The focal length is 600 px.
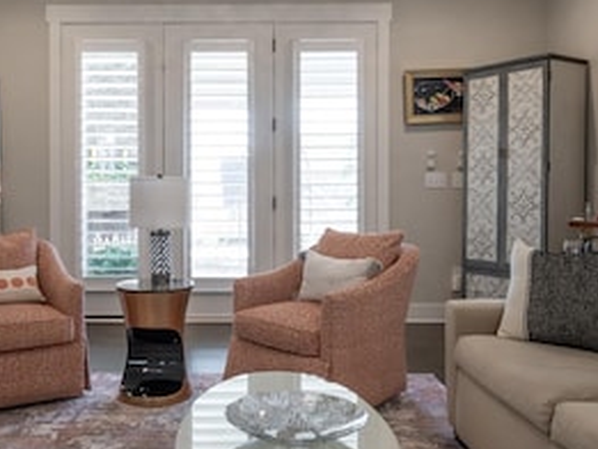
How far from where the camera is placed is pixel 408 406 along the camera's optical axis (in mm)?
3072

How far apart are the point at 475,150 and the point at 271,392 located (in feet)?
10.6

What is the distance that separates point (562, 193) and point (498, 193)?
1.40ft

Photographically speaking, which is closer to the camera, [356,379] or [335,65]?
[356,379]

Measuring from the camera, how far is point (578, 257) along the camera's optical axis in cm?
254

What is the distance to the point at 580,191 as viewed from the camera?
14.1 feet

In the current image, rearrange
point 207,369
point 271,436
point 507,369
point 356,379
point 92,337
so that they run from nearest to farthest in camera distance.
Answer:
1. point 271,436
2. point 507,369
3. point 356,379
4. point 207,369
5. point 92,337

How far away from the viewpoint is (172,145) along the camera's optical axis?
4.65 m

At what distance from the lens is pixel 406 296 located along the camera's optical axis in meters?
3.08

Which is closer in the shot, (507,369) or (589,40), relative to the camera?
(507,369)

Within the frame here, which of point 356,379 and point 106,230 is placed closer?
point 356,379

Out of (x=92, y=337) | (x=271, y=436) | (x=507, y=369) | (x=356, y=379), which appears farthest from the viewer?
(x=92, y=337)

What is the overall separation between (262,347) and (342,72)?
8.55 feet

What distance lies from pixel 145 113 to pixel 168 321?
210cm

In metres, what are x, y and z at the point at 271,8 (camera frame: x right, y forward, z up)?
(-0.24, 4.65, 1.72)

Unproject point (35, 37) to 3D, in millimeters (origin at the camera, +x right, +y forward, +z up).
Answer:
(-2129, 4522, 1504)

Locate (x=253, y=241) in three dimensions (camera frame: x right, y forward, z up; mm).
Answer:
(-397, 4779, -124)

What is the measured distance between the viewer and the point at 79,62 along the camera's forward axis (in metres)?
4.57

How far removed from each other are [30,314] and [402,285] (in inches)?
71.7

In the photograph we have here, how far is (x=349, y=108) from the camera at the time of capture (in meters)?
4.80

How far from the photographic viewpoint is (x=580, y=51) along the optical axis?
4447 mm

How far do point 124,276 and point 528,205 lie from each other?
3.02 metres

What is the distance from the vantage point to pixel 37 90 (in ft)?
15.0
